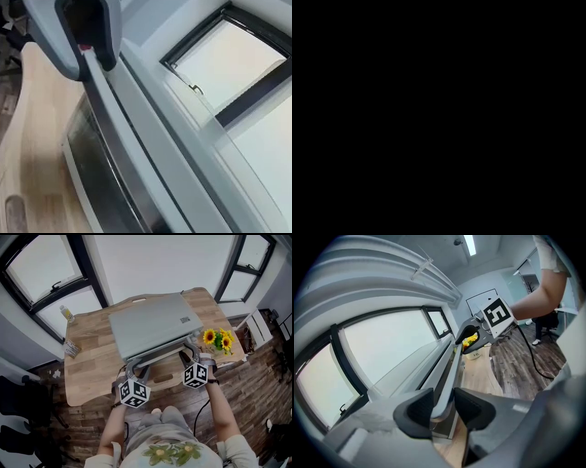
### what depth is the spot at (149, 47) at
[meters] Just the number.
1.444

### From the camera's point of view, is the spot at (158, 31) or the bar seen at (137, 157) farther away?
spot at (158, 31)

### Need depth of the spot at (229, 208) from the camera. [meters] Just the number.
0.096

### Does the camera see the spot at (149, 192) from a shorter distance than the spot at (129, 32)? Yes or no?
yes

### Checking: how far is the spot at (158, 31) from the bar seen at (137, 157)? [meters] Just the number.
1.472

